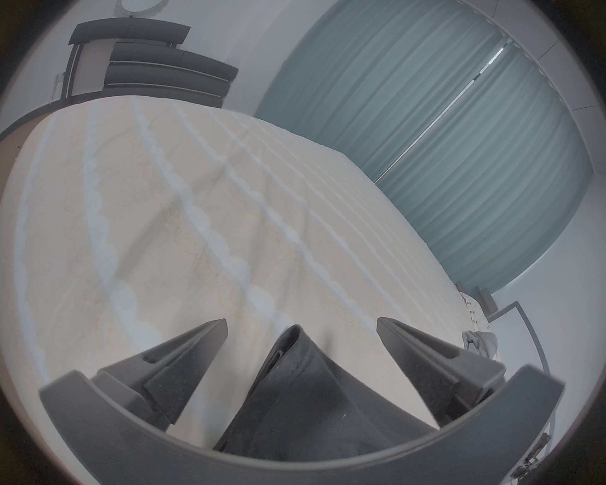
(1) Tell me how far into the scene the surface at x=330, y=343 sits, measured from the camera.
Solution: The surface at x=330, y=343 has a depth from the camera of 13.0 centimetres.
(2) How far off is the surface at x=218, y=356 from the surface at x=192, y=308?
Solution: Between the surface at x=192, y=308 and the surface at x=218, y=356, the distance is 3.4 centimetres.
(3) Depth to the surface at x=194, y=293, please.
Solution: Looking through the camera, the surface at x=194, y=293 is about 9.3 centimetres away.
